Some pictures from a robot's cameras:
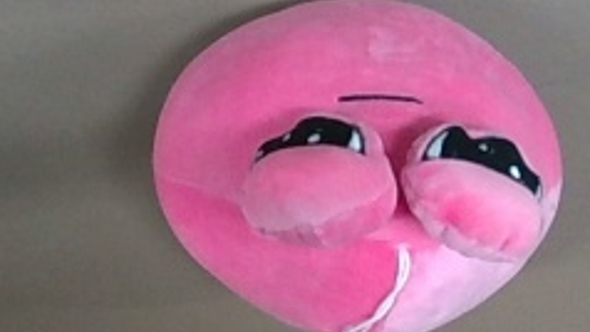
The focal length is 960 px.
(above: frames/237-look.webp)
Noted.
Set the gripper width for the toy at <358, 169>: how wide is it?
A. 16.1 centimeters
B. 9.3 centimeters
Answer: A
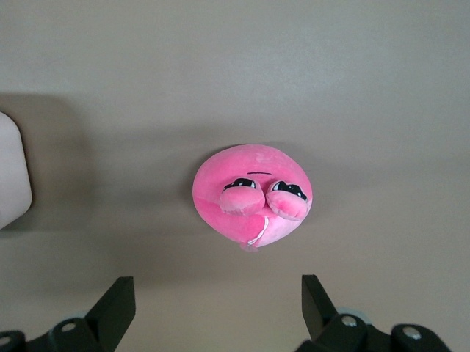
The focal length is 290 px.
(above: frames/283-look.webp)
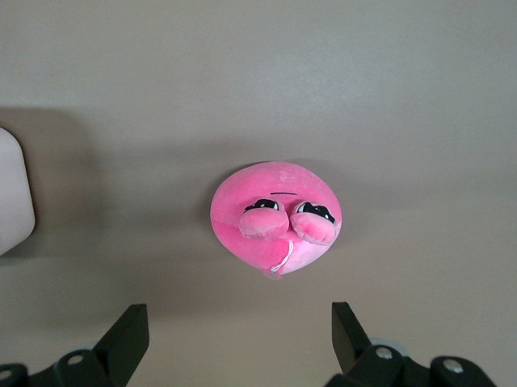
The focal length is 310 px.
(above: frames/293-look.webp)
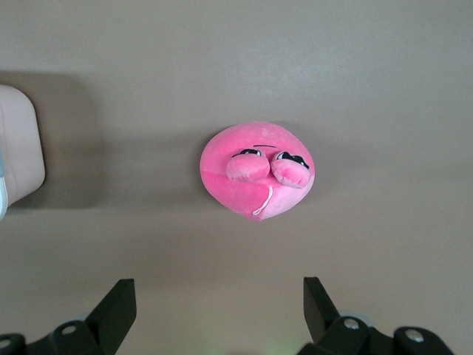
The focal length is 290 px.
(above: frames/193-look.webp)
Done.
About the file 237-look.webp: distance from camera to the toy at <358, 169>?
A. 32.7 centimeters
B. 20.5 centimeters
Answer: A
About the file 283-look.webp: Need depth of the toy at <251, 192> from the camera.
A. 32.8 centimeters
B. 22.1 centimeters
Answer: A
